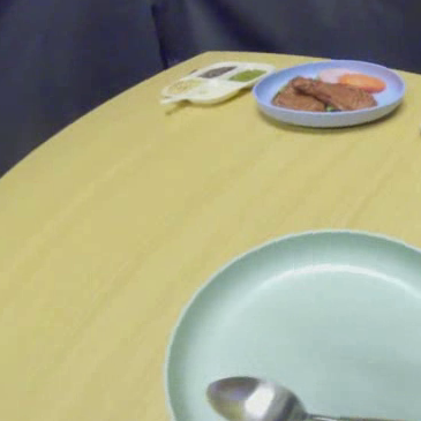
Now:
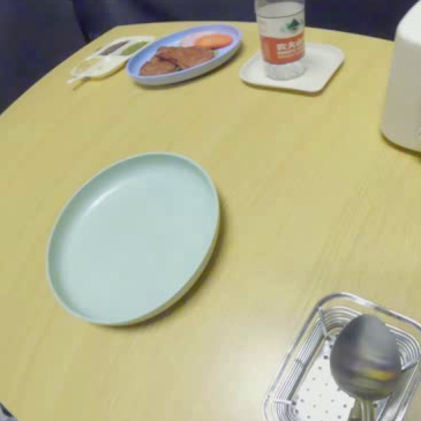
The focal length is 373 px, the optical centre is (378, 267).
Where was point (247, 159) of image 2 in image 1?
out of view
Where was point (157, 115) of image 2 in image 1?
[315, 169]
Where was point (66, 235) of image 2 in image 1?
[184, 349]
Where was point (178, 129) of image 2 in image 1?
[359, 195]
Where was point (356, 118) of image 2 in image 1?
out of view
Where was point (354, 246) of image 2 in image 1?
out of view
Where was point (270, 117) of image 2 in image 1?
out of view
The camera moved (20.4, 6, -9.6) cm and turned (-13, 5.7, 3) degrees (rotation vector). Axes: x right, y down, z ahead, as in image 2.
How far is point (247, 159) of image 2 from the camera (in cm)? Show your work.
Same point in image 1: out of view, so can't triangulate
Depth by eye ≈ 38.3 cm
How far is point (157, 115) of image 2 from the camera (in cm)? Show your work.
Same point in image 1: (315, 169)
Lens distortion: too large to triangulate
Depth by eye ≈ 40.5 cm
